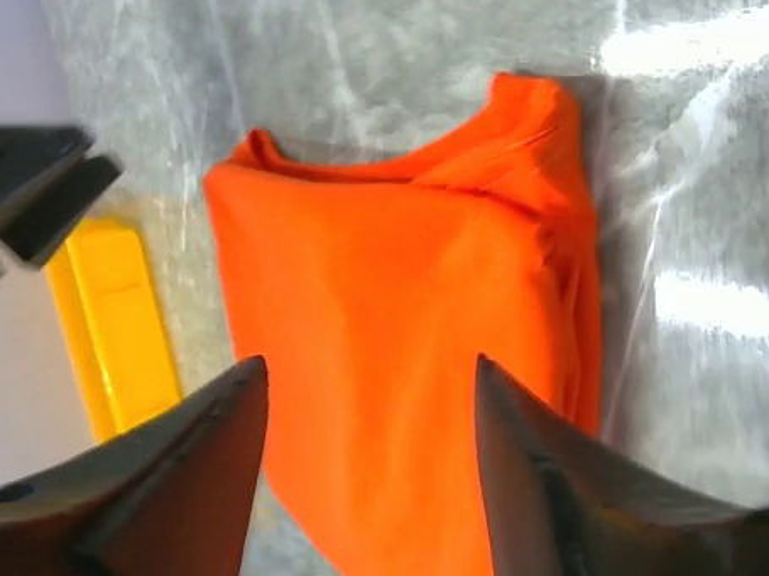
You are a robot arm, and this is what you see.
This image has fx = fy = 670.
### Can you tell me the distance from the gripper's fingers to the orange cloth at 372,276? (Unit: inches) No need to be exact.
4

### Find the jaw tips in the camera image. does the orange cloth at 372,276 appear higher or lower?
higher

